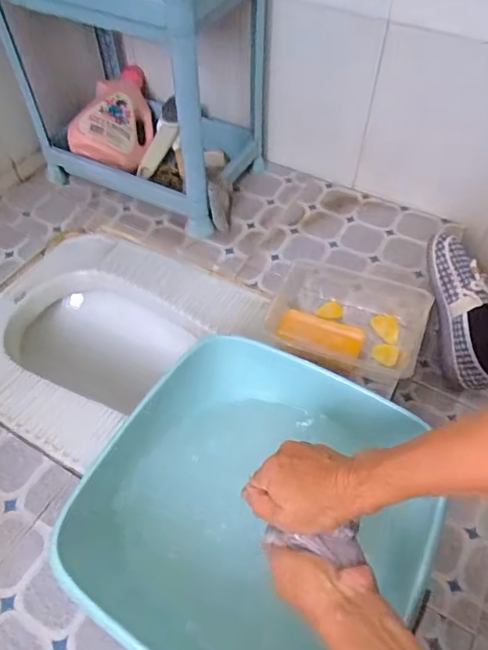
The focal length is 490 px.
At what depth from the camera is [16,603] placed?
518 mm

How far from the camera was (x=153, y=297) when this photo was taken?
0.82 m

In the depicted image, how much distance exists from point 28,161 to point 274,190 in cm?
49.9

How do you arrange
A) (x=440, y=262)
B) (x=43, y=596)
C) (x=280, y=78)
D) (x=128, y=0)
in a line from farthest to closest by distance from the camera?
(x=280, y=78)
(x=440, y=262)
(x=128, y=0)
(x=43, y=596)

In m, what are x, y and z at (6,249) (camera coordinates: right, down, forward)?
(-0.424, -0.135, 0.868)

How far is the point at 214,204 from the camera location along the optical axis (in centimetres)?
84.5

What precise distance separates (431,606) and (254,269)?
0.53 meters

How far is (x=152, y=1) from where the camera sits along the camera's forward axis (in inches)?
23.00

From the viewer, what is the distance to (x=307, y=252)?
0.84m

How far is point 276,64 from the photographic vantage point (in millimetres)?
880

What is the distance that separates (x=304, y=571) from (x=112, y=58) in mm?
1015

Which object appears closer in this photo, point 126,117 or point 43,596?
point 43,596

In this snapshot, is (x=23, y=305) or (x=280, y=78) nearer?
(x=23, y=305)

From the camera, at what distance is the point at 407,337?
0.72 meters

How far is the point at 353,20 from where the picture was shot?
2.466 feet

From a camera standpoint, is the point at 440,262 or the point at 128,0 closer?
the point at 128,0

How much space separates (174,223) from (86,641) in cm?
62.5

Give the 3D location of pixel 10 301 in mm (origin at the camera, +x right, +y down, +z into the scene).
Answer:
(-386, -38, 804)

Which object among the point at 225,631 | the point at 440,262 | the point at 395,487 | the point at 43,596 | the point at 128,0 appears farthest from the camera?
the point at 440,262

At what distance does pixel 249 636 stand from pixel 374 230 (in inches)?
26.32

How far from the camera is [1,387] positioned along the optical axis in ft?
2.28

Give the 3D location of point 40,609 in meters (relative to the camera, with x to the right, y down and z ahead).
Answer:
(-0.216, 0.302, 0.516)

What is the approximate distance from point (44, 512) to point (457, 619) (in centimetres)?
52.3
